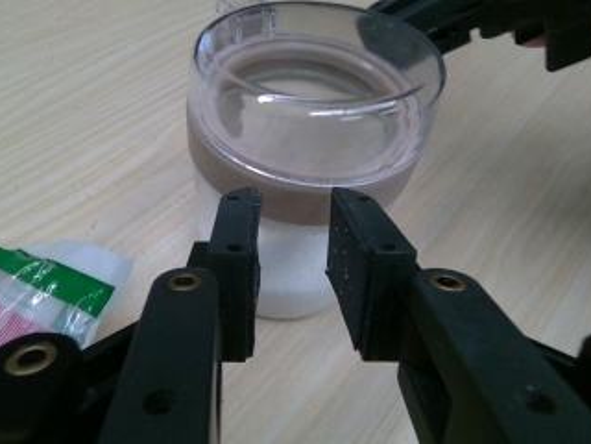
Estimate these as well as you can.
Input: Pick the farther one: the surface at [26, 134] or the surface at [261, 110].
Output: The surface at [26, 134]
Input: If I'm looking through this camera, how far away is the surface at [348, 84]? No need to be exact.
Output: Around 0.15 m
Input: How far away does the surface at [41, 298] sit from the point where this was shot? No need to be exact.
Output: Around 0.13 m
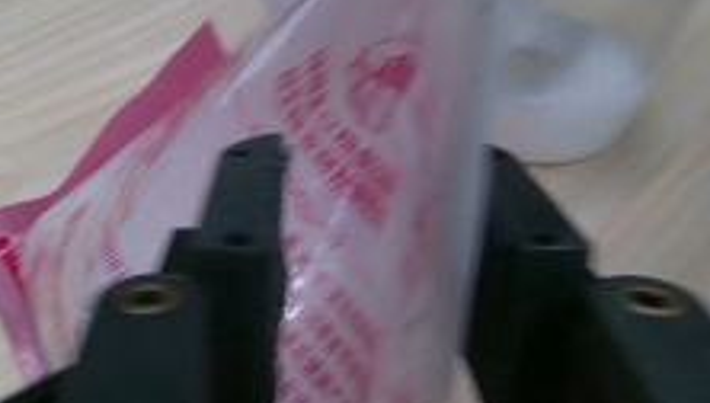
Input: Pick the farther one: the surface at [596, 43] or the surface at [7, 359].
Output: The surface at [596, 43]
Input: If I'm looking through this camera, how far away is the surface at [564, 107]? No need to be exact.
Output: Around 0.22 m
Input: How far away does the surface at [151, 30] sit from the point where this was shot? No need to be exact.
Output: Around 0.26 m
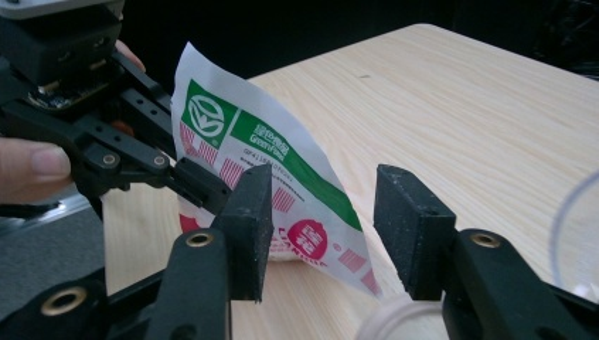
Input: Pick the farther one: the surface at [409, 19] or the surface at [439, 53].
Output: The surface at [409, 19]
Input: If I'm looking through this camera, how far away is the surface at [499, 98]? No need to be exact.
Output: Around 0.39 m
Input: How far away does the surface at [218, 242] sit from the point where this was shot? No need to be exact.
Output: Around 0.07 m
